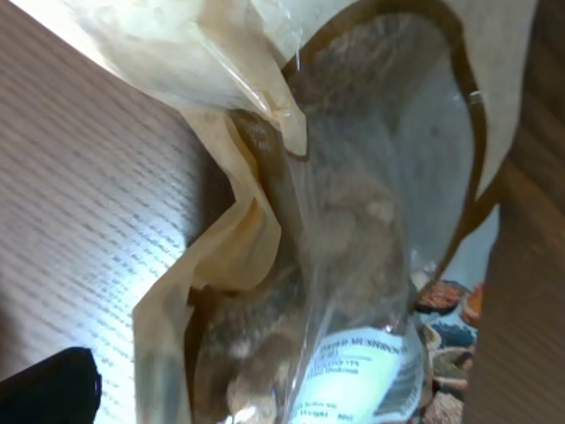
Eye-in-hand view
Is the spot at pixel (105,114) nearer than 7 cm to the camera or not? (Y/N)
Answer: N
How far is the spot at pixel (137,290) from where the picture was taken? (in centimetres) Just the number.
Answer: 15.8
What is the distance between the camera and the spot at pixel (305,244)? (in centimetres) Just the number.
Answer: 10.7
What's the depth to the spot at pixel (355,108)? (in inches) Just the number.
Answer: 4.2
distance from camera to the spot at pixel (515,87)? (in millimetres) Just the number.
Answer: 142
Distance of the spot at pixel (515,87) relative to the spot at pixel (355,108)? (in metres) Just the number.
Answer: 0.069
